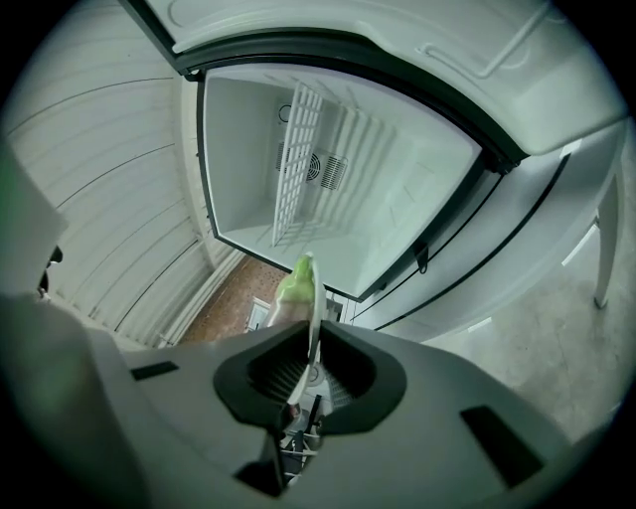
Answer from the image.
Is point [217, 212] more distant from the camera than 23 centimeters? Yep
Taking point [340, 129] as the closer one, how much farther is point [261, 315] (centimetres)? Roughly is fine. About 155 centimeters
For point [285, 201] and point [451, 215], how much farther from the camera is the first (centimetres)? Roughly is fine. About 17 centimeters
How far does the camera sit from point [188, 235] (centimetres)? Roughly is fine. About 200 centimeters
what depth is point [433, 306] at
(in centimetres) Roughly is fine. About 19 centimeters
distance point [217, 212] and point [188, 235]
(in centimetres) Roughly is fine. About 250 centimeters
